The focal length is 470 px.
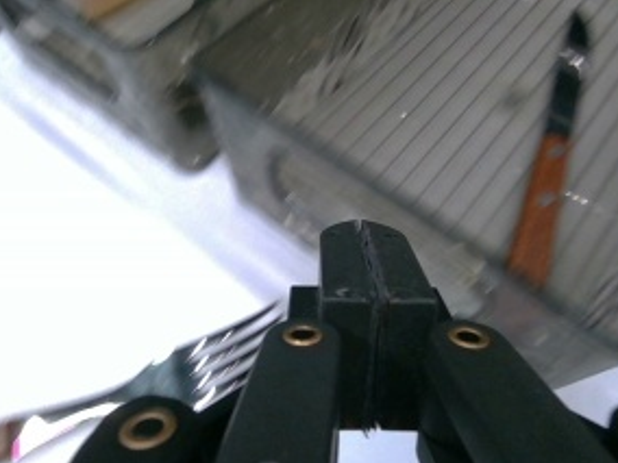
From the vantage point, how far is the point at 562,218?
20.5 centimetres

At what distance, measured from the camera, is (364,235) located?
9.6cm

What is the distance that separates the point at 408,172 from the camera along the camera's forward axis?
22.1 cm

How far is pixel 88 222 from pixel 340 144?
0.124 meters

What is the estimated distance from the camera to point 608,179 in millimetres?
214

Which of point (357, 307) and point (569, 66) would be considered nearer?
point (357, 307)

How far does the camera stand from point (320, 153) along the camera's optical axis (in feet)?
0.444

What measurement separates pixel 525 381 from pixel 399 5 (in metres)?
0.233

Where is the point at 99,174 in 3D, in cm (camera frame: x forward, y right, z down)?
(23.2, -10.3, -2.8)

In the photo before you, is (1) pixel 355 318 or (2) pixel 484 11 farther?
(2) pixel 484 11

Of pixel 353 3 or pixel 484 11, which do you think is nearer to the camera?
pixel 353 3

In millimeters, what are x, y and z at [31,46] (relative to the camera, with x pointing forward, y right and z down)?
(242, -143, -96)

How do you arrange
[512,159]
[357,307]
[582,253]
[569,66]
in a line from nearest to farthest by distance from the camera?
[357,307], [582,253], [512,159], [569,66]

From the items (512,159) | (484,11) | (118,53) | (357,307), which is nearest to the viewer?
(357,307)

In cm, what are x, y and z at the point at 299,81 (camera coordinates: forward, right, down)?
(21.0, -0.4, -6.7)

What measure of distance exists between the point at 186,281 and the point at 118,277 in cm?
3.0

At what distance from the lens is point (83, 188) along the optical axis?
229 millimetres

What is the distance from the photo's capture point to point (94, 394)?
0.182 meters

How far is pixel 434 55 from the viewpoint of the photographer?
0.836 ft

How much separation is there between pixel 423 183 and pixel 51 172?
18.2cm

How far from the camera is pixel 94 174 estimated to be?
0.762 feet

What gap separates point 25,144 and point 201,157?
10.0cm

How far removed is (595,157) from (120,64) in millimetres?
210
